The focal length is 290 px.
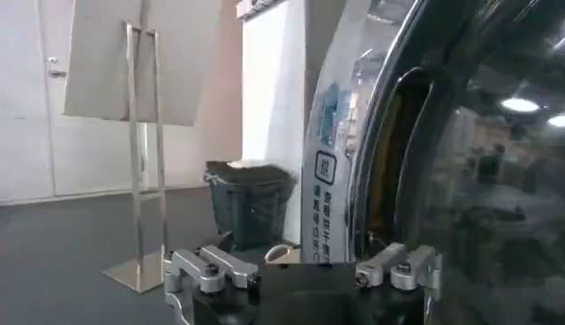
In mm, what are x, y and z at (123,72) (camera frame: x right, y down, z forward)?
(-601, -352, 1070)

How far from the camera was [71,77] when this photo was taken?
951mm

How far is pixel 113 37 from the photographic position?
3.348ft

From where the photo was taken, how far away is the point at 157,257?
1321mm

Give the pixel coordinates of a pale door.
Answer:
(26,97)

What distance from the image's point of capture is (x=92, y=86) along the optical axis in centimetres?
100.2

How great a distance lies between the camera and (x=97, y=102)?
1026mm

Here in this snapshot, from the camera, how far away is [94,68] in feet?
3.272

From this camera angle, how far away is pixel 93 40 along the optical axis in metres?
0.976

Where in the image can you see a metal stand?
(141, 133)

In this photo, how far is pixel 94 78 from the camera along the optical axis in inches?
39.40
